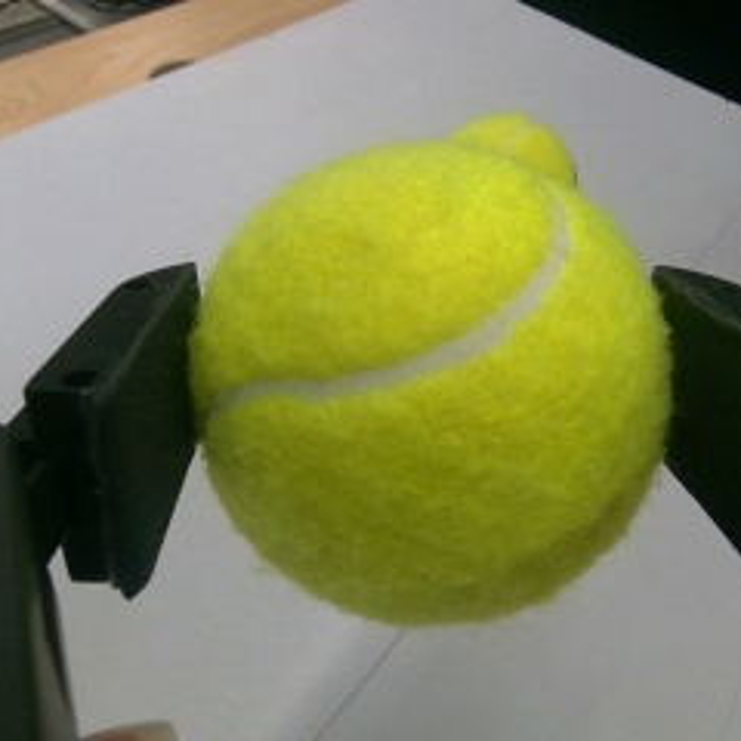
Question: Teleop here, how wide is the fuzzy yellow-green tennis ball @ (427, 378) so I can set the jaws?
Answer: roughly 0.064 m

Question: What depth does the camera see the fuzzy yellow-green tennis ball @ (427, 378) at?
Answer: roughly 0.076 m

